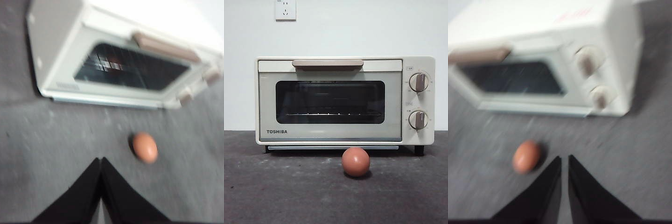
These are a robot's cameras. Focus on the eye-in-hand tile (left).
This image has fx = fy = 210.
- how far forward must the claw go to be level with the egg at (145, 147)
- Approximately 255 millimeters.
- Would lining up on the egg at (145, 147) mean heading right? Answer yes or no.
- Yes
